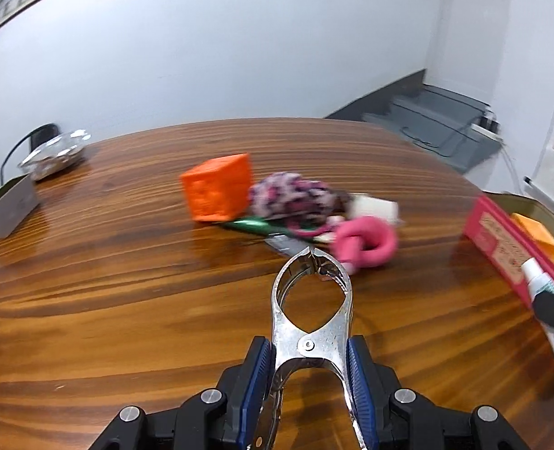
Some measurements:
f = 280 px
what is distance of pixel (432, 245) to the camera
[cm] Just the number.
27

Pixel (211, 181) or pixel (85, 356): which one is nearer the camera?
pixel (85, 356)

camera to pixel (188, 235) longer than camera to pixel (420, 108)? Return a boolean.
false

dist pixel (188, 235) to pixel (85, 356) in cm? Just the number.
15

